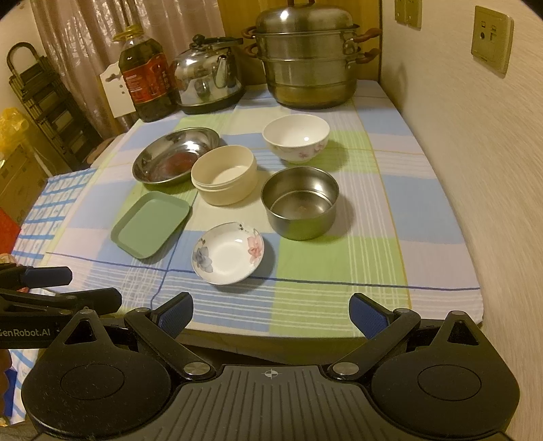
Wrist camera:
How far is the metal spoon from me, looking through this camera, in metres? not in the image
What is the distance between the camera and the steel bowl at column 300, row 202, in metres? 0.409 m
Point to the white flowered bowl. column 296, row 137
camera to the point at column 368, row 286 distance pls
Measure in metres. 0.306 m
What is the depth value of the point at column 72, row 96, in metres? 1.584 m
